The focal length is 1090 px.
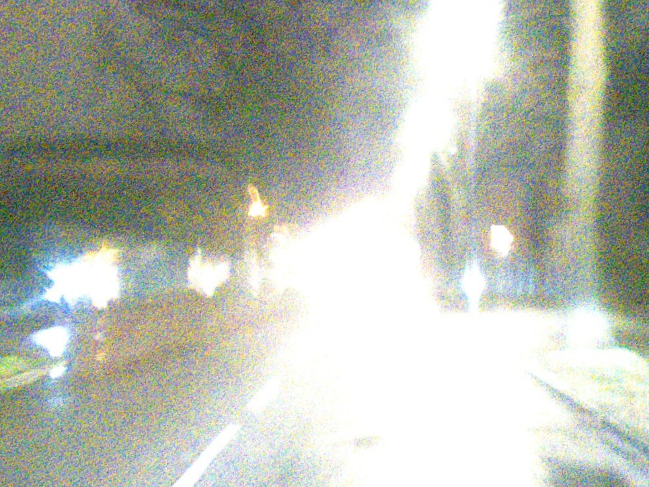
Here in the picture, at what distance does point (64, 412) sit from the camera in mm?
11528

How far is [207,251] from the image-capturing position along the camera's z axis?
5662cm

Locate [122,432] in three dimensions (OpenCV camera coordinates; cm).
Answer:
(-182, 163, 995)

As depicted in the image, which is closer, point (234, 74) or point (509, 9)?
point (509, 9)

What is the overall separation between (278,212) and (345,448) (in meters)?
47.9

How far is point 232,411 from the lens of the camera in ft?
36.8

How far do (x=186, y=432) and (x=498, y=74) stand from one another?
32.2 metres

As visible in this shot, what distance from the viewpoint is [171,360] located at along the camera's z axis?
56.2ft

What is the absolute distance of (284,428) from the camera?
9.94 m

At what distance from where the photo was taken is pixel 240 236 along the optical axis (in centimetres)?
4475

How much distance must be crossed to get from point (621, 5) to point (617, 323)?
4.30 metres

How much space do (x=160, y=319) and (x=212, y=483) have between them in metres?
28.6

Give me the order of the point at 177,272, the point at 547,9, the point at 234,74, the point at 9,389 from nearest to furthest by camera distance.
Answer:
the point at 9,389 < the point at 547,9 < the point at 234,74 < the point at 177,272

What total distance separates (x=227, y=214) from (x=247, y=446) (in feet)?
116

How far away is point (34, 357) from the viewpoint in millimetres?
16362

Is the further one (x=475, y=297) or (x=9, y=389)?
(x=475, y=297)

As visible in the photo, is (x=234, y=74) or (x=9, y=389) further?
(x=234, y=74)

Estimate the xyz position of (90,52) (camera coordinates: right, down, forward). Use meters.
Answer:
(-8.95, -6.97, 42.64)

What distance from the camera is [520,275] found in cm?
5115

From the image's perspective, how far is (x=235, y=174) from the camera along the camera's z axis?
44910mm

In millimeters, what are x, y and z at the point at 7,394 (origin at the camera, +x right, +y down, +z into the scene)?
(-3898, 1776, 13703)

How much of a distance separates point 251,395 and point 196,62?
3489 cm

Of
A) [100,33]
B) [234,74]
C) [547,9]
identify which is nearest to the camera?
[547,9]
